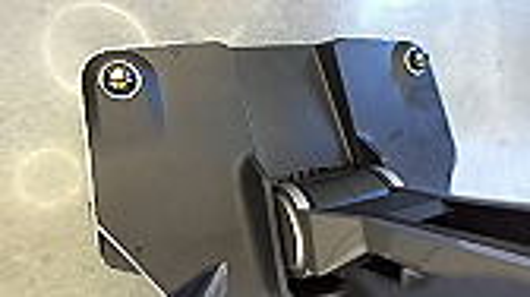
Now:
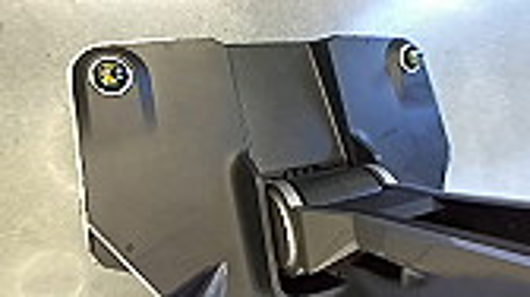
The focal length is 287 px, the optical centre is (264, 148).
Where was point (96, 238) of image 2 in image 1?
[105, 240]
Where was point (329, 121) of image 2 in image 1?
[336, 125]
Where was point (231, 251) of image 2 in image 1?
[239, 253]
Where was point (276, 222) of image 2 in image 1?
[283, 225]
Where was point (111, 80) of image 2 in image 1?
[121, 83]
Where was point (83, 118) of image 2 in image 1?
[93, 121]
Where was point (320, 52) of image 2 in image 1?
[326, 55]
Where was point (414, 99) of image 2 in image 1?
[420, 102]
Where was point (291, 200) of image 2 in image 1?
[300, 204]
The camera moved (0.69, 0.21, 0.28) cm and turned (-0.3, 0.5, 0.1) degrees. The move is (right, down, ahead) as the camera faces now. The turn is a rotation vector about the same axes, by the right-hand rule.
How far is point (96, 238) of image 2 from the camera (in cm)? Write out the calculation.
Match in image 1: (105, 240)
Lens distortion: small
Corrected for the turn = (105, 240) rotated by (0.3, -0.5, -0.1) degrees = (102, 239)
Parallax in x = 102 − 96 = 6 px, too small to triangulate
Depth ≈ 37.9 cm
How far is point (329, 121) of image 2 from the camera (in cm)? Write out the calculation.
Match in image 1: (336, 125)
Lens distortion: small
Corrected for the turn = (336, 125) rotated by (0.3, -0.5, -0.1) degrees = (333, 123)
Parallax in x = 333 − 329 = 4 px, too small to triangulate
Depth ≈ 53.9 cm
